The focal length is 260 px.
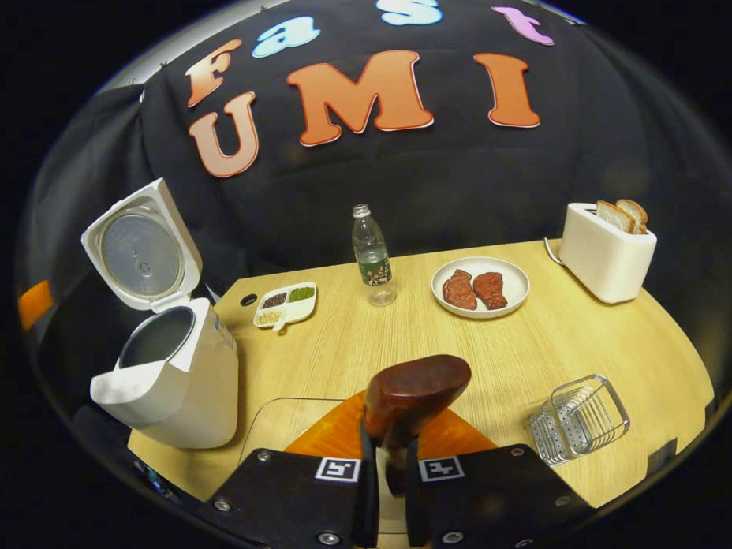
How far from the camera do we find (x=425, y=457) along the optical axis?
0.066 m

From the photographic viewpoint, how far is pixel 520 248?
621 millimetres

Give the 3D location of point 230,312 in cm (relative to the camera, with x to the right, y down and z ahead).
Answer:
(-39.9, 12.4, 65.8)

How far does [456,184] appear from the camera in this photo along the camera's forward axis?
0.634 metres

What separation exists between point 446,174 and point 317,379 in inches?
25.15

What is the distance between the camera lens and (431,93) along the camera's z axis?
18.87 inches

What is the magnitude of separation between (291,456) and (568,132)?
0.911 meters

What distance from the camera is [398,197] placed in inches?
27.08

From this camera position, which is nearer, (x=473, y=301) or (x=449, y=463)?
(x=449, y=463)

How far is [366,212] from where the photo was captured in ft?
1.477

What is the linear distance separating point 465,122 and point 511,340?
607 millimetres

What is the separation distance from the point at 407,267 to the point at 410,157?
13.57 inches

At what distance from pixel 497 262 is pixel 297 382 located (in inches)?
20.44

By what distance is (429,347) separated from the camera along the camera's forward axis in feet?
1.308

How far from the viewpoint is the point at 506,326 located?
390 millimetres

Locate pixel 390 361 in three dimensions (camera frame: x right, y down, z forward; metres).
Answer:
(0.039, 0.162, 0.391)

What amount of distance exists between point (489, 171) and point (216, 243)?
3.317ft

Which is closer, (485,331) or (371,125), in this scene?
(485,331)

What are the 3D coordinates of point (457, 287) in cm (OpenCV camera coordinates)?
(19.1, 3.1, 50.5)

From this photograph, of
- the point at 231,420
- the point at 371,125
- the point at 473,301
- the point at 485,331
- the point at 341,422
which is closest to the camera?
the point at 341,422

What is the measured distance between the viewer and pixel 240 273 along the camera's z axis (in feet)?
3.201

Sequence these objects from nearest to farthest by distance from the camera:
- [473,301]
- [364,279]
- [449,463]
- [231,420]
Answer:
[449,463] < [231,420] < [473,301] < [364,279]

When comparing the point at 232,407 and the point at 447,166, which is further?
the point at 447,166
